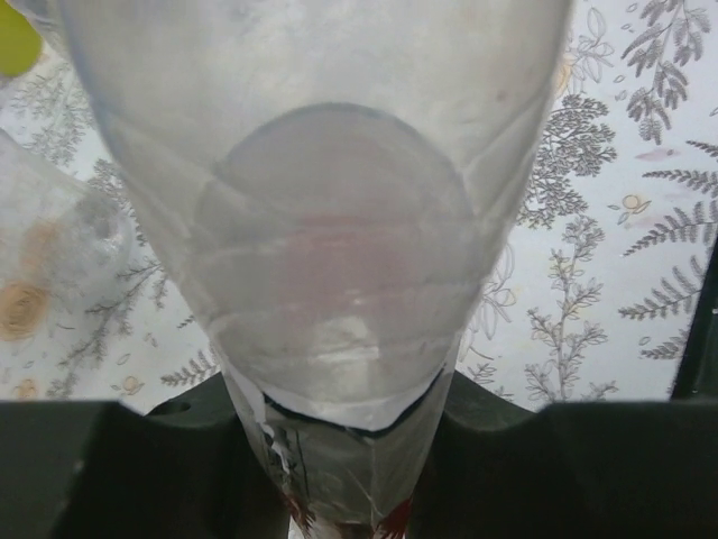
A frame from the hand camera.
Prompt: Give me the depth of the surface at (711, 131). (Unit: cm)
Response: Approx. 21.6 cm

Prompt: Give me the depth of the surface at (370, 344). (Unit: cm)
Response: Approx. 5.5 cm

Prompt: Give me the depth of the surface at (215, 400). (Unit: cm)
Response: Approx. 7.7 cm

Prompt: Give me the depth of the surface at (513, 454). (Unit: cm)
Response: Approx. 4.3 cm

